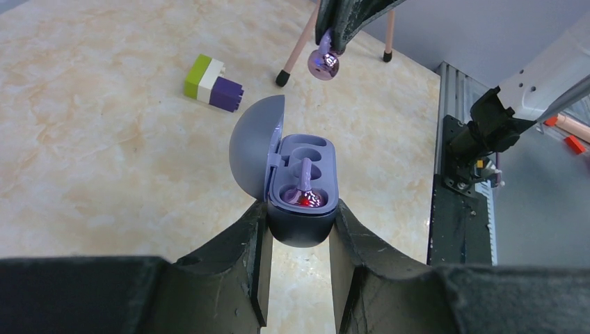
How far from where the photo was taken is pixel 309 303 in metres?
0.362

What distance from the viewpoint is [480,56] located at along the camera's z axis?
29.61 inches

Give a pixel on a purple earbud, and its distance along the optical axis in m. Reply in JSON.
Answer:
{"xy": [324, 62], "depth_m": 0.164}

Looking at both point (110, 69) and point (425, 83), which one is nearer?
point (110, 69)

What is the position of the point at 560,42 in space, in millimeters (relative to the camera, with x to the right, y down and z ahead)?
(355, -169, 405)

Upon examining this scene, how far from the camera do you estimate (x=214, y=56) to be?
1.684 feet

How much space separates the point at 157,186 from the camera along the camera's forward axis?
368mm

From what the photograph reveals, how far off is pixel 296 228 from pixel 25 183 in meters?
0.363

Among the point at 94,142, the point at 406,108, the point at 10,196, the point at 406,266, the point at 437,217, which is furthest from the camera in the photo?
the point at 406,108

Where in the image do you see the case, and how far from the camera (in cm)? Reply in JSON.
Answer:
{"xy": [254, 146], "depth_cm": 10.6}

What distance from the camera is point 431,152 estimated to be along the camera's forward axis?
58.7 cm

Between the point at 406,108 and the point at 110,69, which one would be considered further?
the point at 406,108

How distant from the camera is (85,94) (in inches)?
15.58

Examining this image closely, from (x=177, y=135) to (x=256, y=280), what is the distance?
37.3cm

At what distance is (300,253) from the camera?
38.9 cm

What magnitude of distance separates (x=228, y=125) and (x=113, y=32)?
0.774ft

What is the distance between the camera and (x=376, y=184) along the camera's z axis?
495mm

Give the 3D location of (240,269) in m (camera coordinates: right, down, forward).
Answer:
(-0.013, 0.022, 0.064)

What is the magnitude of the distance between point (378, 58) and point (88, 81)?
1.853ft
